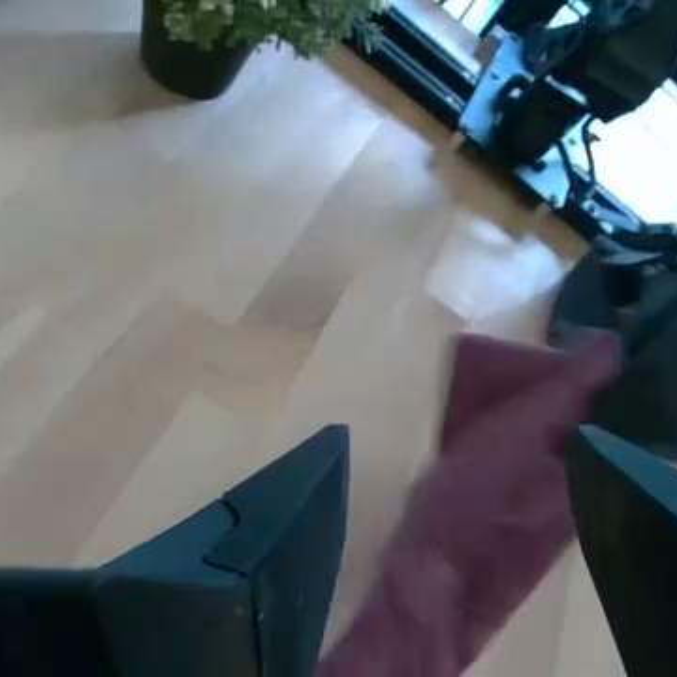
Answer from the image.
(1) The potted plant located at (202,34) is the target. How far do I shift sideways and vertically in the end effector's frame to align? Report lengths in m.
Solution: Go 0.109 m left and 0.100 m up.
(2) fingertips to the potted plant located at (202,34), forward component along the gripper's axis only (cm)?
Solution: Around 25.5 cm to go.
